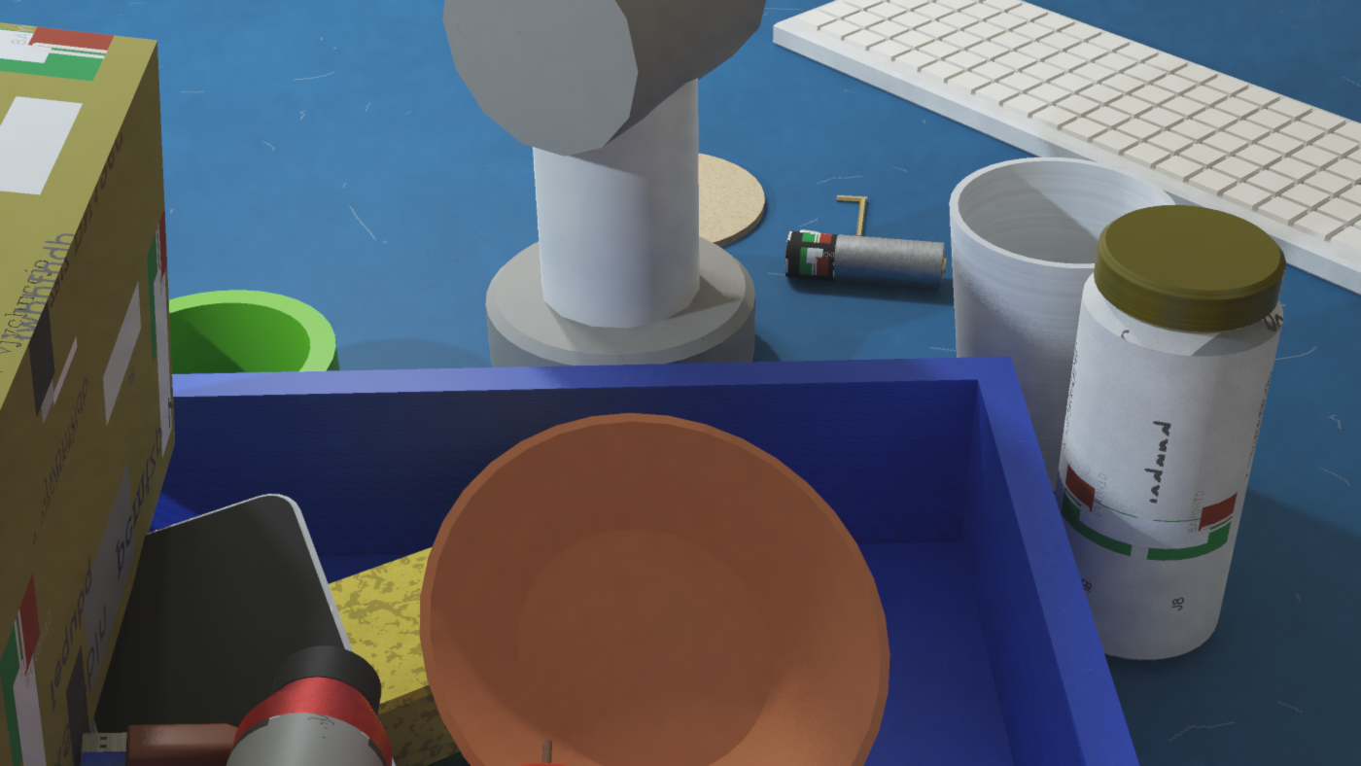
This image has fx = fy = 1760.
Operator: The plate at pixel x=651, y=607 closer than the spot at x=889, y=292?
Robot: Yes
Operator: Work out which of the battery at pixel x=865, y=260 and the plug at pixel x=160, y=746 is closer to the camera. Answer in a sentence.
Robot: It's the plug.
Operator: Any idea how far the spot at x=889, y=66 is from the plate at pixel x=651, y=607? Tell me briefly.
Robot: Close to 19.7in.
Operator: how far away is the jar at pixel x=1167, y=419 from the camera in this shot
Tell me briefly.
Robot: Around 20.9in.
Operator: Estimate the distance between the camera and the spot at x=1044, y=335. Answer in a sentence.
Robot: The spot at x=1044, y=335 sits about 24.5in away.
